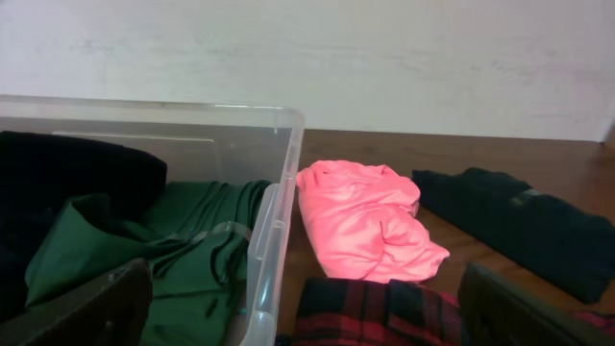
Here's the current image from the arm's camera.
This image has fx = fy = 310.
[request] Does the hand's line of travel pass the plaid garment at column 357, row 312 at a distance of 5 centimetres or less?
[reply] no
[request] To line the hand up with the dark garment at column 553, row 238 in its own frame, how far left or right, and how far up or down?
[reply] 25.4 centimetres right, 12.2 centimetres down
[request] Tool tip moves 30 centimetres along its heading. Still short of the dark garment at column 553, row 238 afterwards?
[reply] no
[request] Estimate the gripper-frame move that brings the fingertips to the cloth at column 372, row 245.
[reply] 6.2 centimetres right, 11.2 centimetres down, 16.4 centimetres forward
